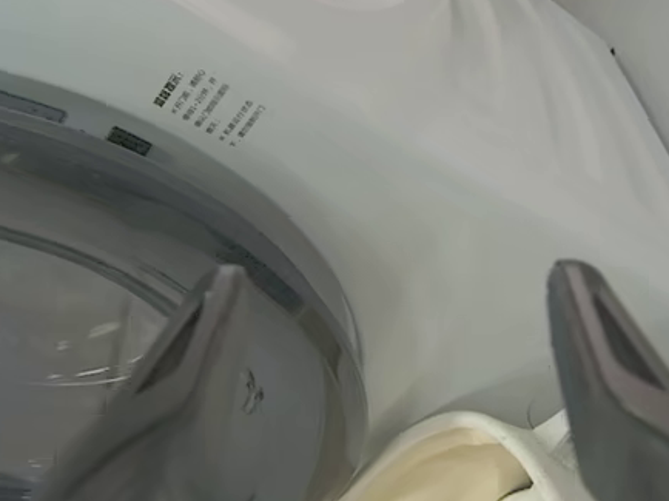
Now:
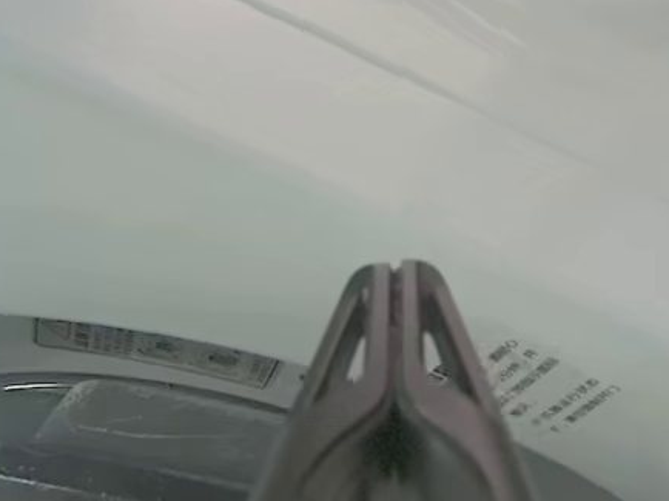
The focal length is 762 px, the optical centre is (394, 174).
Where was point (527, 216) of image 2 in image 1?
[212, 4]
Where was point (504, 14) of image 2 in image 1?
out of view
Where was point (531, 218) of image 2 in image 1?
[213, 4]
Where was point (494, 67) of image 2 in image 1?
out of view
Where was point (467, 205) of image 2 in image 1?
out of view
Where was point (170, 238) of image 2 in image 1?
out of view
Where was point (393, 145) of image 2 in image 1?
out of view
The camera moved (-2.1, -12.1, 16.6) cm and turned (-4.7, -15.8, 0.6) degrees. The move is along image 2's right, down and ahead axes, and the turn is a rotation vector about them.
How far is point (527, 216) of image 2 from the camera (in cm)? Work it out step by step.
Match in image 1: (212, 4)
Lens distortion: small
With the camera's turn undone = (212, 4) rotated by (4.7, 15.8, -0.6) degrees = (422, -57)
Disparity in y = -57 - 216 = -273 px
Pixels from centre = -57 - 174 = -231 px
Depth = (focal length * move down - pixels from centre * move ahead) / disparity = (762 * (-12.1) - (-231) * 16.6) / (-273) = (-9220.2 - (-3834.6)) / (-273) = -5385.6 / (-273) = 19.7 cm
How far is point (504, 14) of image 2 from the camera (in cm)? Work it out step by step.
Match in image 1: out of view, so can't triangulate
Depth by eye ~ 24.9 cm
